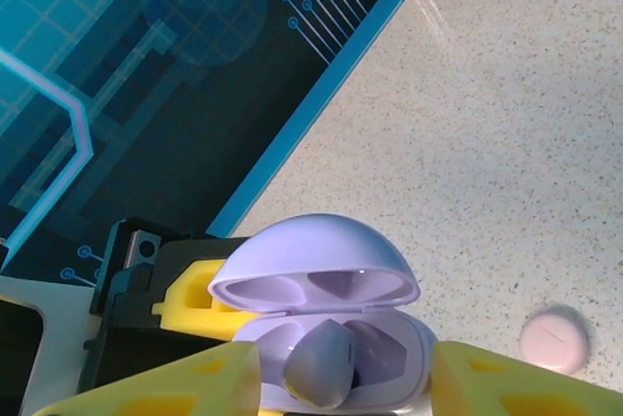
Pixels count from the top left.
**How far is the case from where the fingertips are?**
0.8 inches.

